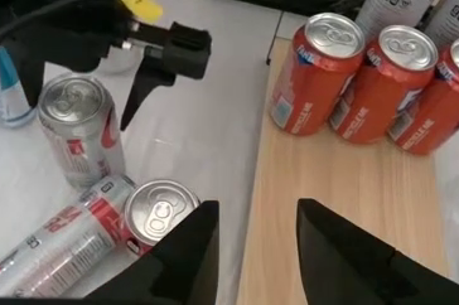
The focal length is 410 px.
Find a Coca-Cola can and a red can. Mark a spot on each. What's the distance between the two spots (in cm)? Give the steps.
Coca-Cola can: at (59, 252), depth ≈ 34.4 cm
Red can: at (323, 58), depth ≈ 34.6 cm
Gap in the image plane ≈ 27.7 cm
Depth gap = 34.6 - 34.4 = 0.2 cm
Straight-line distance = √(gap in the image plane² + depth gap²) = √(27.7² + 0.2²) = 27.7 cm
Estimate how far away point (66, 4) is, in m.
0.238
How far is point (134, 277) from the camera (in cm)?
6.4
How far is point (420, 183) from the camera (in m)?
0.433
